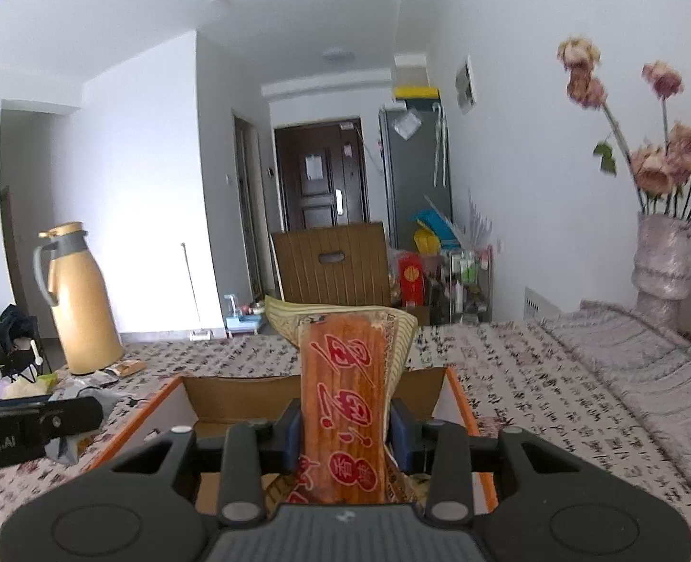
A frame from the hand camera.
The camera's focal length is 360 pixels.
how far away is point <587, 315> from the camera in this shot
[a] 1.27 meters
[b] 2.65 meters
[c] 0.60 meters
[d] 0.29 meters

[c] 0.60 meters

From the viewpoint of this shot, is point <565, 148> under 0.62 meters away?
[a] Yes
[b] No

[b] No

Now determine: point <379, 99> or point <89, 237>, which is farther from the camera?
[a] point <379, 99>
[b] point <89, 237>

[a] point <379, 99>

Of point <330, 254> and point <295, 21>, which is a longer way from the camera?
[a] point <295, 21>
[b] point <330, 254>

[a] point <295, 21>

